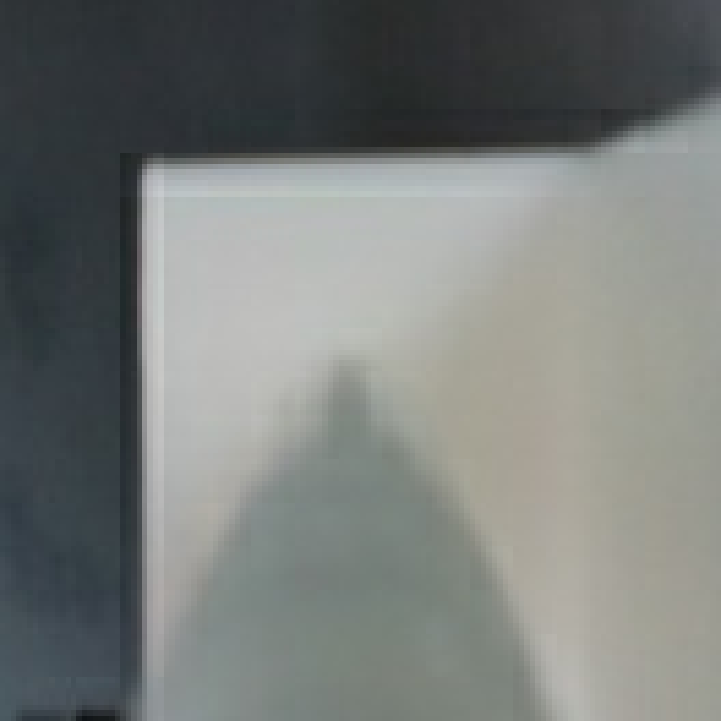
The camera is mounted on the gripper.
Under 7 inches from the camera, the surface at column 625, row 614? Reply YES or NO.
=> YES.
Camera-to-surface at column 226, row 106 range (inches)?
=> 5.8 inches.
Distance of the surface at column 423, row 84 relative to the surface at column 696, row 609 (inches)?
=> 2.5 inches.
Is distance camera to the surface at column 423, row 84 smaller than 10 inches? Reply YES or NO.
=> YES.
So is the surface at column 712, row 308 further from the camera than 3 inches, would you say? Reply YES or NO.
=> YES.
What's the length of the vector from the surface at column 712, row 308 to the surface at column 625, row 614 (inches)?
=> 1.0 inches.
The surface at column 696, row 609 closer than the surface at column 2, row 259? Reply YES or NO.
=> YES.
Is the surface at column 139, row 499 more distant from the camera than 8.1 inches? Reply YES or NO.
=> NO.
